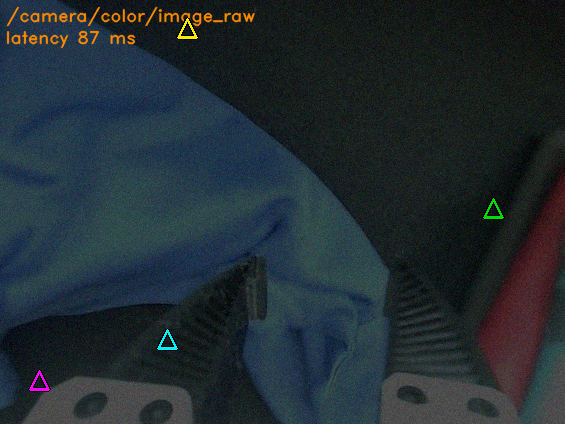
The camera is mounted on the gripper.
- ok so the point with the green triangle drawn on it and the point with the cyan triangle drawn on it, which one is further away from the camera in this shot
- the point with the green triangle drawn on it
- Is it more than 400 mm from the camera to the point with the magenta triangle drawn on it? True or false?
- false
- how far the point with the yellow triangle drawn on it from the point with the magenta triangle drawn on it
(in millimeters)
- 191 mm
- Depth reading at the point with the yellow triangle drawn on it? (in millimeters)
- 193 mm
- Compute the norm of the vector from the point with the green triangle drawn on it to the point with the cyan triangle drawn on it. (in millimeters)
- 182 mm
